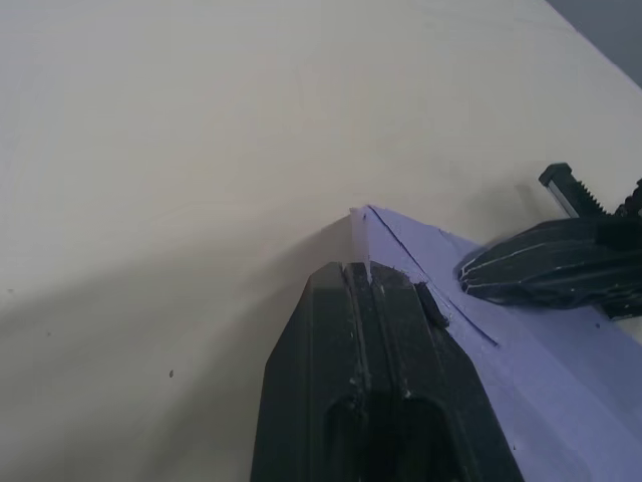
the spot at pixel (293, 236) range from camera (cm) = 12.0
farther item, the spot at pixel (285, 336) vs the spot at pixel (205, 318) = spot at pixel (205, 318)
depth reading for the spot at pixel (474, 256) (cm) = 13.2
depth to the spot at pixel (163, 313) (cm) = 9.4
